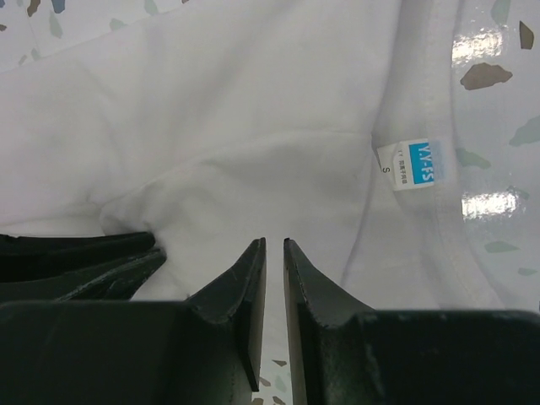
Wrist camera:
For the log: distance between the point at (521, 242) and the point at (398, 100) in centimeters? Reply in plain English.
About 9.7 centimetres apart.
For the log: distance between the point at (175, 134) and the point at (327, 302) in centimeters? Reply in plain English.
About 17.3 centimetres apart.
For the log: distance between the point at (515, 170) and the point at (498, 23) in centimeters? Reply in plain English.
About 6.9 centimetres apart.
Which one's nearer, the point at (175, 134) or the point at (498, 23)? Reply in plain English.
The point at (498, 23) is closer.
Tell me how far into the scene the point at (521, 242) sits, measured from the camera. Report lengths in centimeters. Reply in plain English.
It's roughly 17.0 centimetres from the lens.
